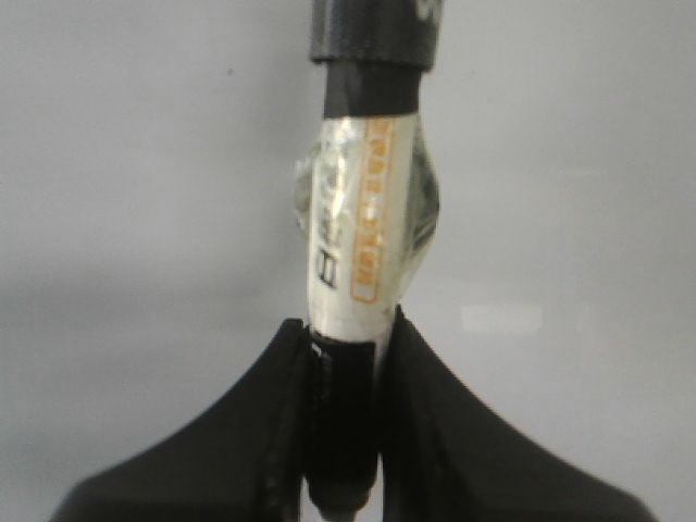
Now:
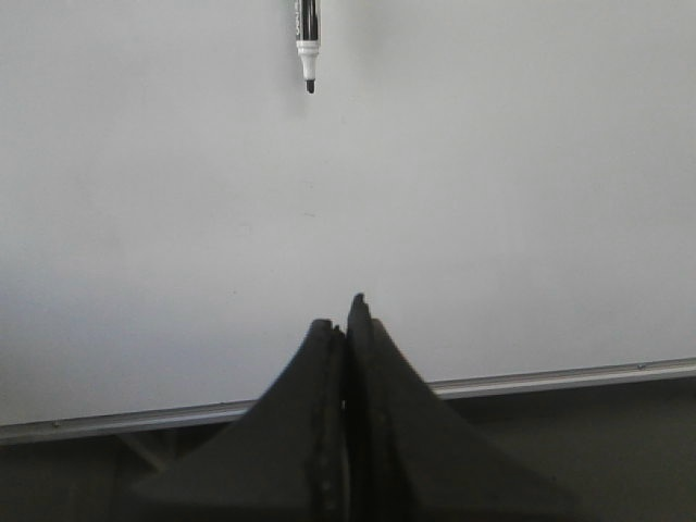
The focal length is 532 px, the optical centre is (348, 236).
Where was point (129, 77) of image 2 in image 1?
out of view
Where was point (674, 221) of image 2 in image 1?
out of view
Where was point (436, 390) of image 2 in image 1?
out of view
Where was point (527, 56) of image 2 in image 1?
out of view
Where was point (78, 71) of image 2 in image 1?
out of view
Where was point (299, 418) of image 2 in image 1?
on the gripper
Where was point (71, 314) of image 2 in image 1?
out of view
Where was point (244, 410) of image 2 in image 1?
out of view
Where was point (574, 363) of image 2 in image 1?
out of view
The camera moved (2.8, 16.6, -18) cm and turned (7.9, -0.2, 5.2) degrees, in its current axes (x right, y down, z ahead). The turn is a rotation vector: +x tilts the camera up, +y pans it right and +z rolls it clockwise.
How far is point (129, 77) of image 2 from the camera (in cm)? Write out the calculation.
In image 1: out of view, so can't triangulate
Depth ≈ 34.6 cm
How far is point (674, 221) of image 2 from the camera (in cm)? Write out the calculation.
In image 1: out of view, so can't triangulate
Depth ≈ 40.1 cm
